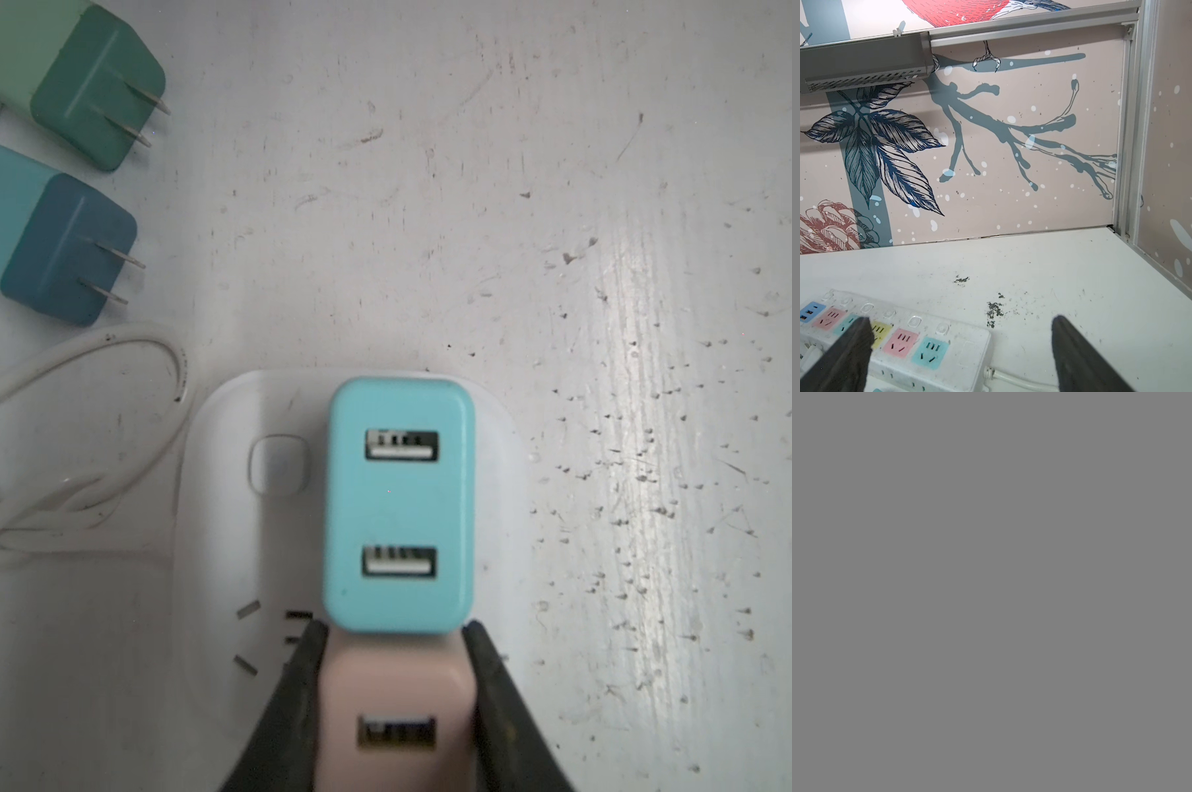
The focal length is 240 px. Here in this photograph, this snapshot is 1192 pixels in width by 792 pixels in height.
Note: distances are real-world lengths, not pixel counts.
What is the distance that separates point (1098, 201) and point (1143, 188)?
92 millimetres

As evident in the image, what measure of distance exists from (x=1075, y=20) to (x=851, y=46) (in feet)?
1.318

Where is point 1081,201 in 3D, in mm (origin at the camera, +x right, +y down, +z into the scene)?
(199, 11, 625)

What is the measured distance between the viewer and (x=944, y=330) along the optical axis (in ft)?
1.000

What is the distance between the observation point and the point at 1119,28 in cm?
51.5

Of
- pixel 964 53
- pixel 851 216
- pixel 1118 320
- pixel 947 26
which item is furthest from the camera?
pixel 851 216

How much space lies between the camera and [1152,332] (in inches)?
13.60

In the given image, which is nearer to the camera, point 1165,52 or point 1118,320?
point 1118,320

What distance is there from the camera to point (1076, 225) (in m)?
0.642

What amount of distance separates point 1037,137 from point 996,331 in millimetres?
388

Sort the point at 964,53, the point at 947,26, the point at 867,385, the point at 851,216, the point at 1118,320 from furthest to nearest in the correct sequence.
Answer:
the point at 851,216 → the point at 964,53 → the point at 947,26 → the point at 1118,320 → the point at 867,385

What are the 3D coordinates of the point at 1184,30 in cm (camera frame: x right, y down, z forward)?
(28.8, -24.4, 41.9)

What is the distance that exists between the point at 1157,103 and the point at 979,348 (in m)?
0.507

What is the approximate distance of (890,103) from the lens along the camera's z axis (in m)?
0.518

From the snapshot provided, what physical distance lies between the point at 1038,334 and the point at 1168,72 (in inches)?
18.14

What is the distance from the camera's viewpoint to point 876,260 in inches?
20.10

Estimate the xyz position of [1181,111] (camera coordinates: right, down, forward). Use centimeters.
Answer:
(29.9, -13.2, 44.7)

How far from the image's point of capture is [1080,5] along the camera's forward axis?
19.64 inches

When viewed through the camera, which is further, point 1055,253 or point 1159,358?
point 1055,253

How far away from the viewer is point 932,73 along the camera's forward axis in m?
0.509

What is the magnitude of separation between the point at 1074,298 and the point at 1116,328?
0.065 m

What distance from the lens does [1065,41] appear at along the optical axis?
51.5cm
